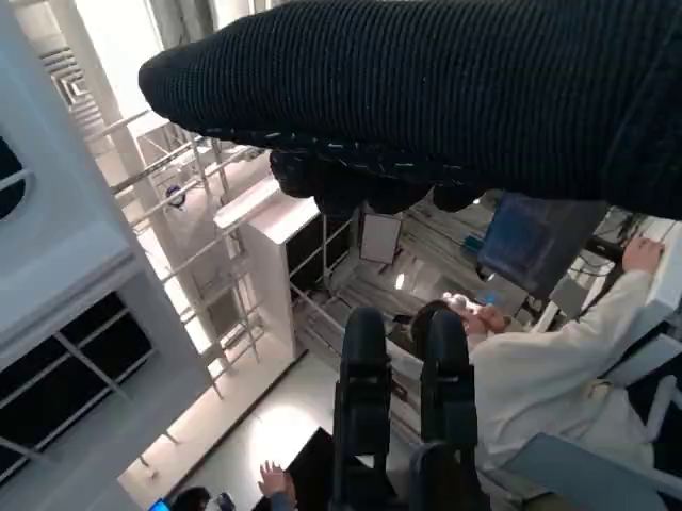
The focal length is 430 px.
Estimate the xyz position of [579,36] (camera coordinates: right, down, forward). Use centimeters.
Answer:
(2.9, -2.7, 5.2)

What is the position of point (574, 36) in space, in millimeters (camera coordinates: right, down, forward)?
(29, -27, 52)

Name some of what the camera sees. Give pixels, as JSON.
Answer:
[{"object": "white sleeve", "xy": [554, 362]}]

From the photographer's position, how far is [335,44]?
6.5 centimetres

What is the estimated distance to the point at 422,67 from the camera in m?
0.061

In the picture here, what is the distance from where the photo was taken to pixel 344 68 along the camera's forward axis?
2.56 inches

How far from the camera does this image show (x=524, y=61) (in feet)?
0.182

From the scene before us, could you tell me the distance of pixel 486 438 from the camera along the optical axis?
3.018 feet

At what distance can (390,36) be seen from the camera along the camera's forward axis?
0.063 m

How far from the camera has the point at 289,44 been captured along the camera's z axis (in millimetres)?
69

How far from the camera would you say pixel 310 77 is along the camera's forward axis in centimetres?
6.8

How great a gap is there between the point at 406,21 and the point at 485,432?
39.48 inches
